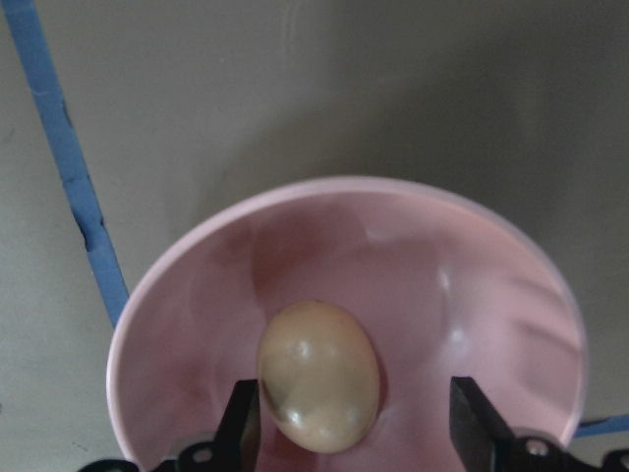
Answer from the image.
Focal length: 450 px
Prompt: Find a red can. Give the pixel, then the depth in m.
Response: red can not found

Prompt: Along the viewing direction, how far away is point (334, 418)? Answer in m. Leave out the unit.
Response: 0.149

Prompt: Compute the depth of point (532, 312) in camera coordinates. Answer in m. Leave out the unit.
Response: 0.135

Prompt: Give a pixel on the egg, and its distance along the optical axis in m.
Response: (318, 375), 0.149 m

